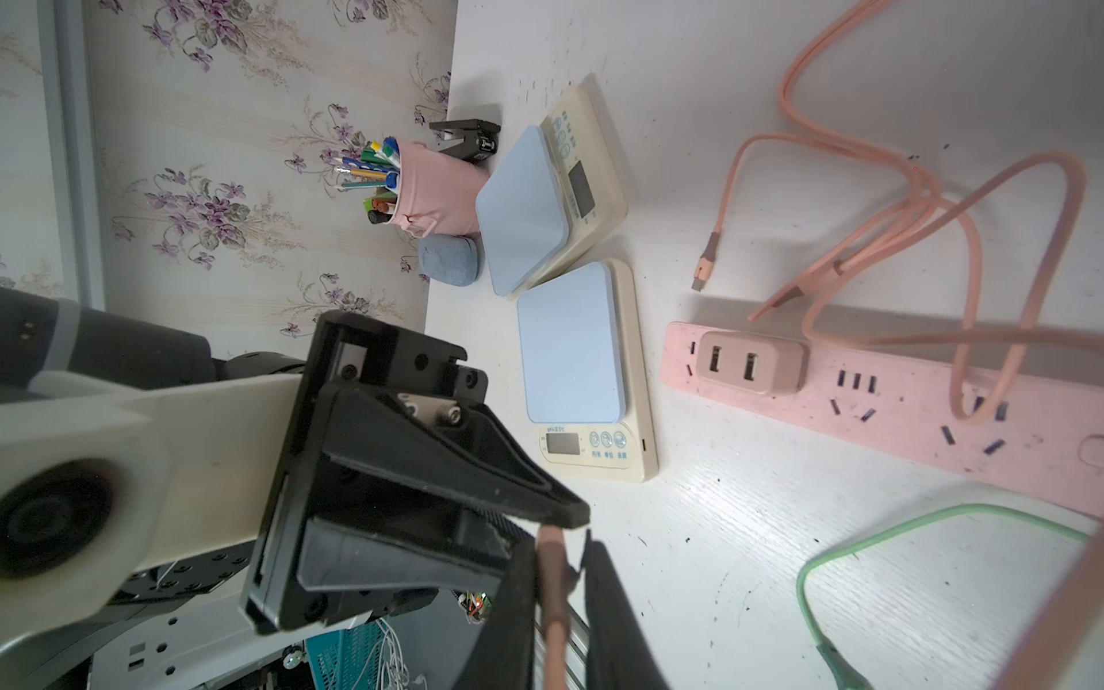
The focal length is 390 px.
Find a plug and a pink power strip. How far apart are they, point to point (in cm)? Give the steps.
Plug: at (749, 363), depth ≈ 19.8 cm
Pink power strip: at (871, 398), depth ≈ 19.2 cm
Offset across the image ≈ 6.0 cm
Depth offset = 19.8 - 19.2 = 0.6 cm
Straight-line distance = √(offset across the image² + depth offset²) = √(6.0² + 0.6²) = 6.0 cm
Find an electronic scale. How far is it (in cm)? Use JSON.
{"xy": [577, 314], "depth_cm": 33.3}
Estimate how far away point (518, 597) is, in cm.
7.4
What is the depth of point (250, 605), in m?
0.127
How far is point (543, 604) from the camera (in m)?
0.078
